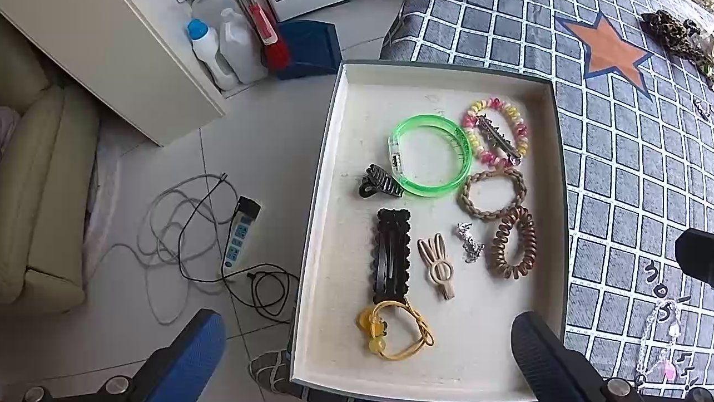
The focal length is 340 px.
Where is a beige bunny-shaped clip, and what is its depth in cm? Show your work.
Pixel: (436, 265)
Endpoints: (428, 238), (449, 299)
Apparent size = sqrt((449 - 428)^2 + (299 - 238)^2) = 65 px
Actual size: about 5.5 cm
Depth = focal length * actual size / apparent size = 340 * 5.5 / 65 = 28.8 cm
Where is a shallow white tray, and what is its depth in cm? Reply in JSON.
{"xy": [327, 189], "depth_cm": 31.1}
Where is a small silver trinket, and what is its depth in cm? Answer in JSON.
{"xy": [469, 243], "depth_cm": 28.5}
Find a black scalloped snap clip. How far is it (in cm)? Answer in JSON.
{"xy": [392, 257], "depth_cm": 28.5}
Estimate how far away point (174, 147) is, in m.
1.037
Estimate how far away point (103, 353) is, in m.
0.869
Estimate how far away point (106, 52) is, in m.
0.602
